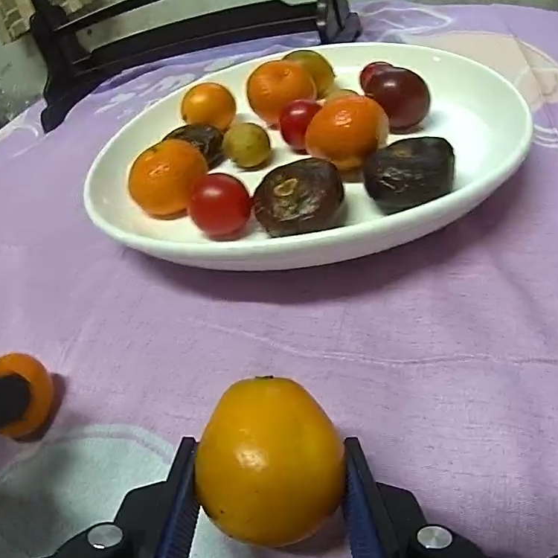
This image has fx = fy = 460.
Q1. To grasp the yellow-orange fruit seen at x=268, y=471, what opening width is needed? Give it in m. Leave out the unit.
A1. 0.036

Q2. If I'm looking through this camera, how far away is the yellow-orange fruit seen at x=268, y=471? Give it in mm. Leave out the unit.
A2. 99

